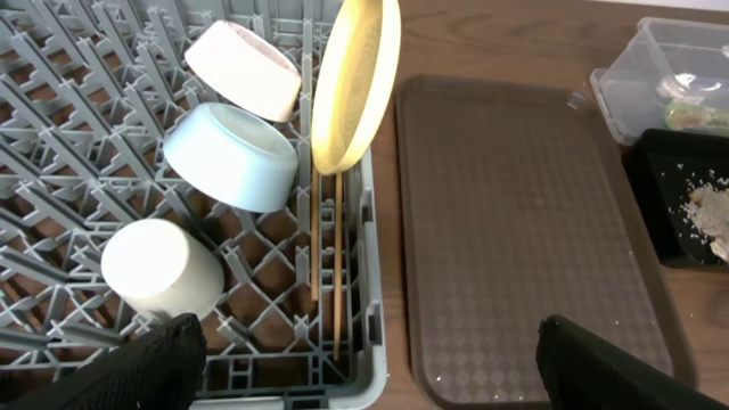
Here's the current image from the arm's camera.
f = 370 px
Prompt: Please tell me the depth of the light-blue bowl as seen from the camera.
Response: 29.1 cm

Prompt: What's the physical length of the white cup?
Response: 10.2 cm

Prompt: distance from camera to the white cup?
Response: 25.6 cm

